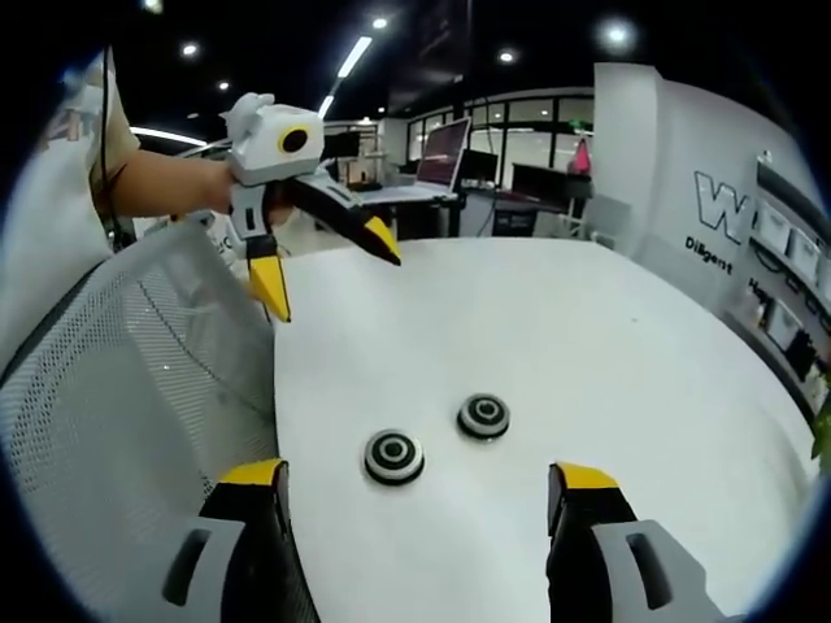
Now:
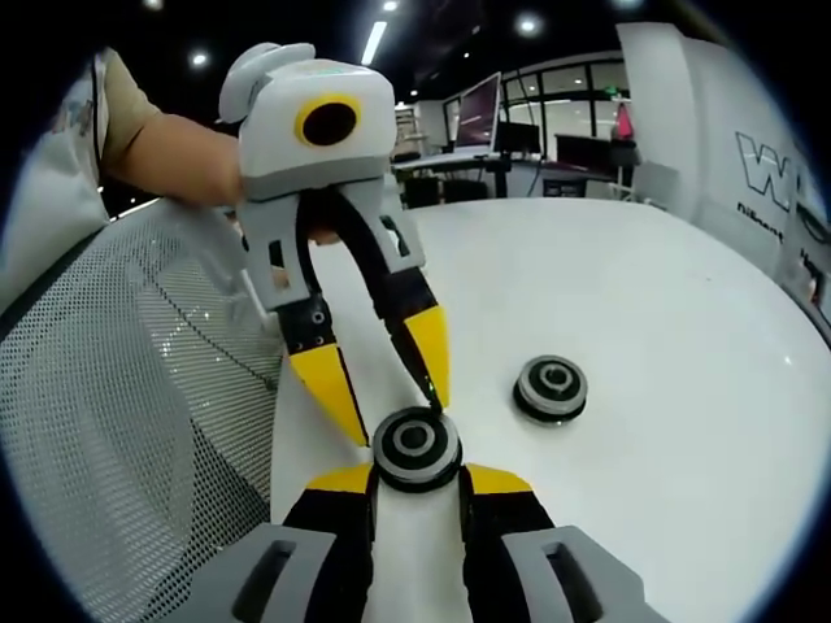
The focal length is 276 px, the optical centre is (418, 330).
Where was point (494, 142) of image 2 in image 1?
[454, 182]
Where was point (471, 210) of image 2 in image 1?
[425, 249]
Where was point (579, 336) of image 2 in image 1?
[508, 376]
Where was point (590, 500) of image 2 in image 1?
[513, 491]
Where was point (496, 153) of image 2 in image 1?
[454, 194]
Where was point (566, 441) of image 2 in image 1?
[493, 454]
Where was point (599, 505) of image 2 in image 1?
[520, 495]
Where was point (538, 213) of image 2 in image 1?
[487, 254]
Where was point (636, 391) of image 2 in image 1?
[550, 418]
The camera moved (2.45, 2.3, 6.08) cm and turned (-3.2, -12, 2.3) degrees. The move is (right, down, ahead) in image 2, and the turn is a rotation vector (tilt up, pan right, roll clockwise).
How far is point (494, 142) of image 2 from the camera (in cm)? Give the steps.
In image 1: (454, 182)
Lens distortion: too large to triangulate
Estimated depth ≈ 48.5 cm
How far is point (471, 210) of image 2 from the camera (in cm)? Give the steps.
In image 1: (425, 249)
Lens distortion: too large to triangulate
Estimated depth ≈ 47.5 cm
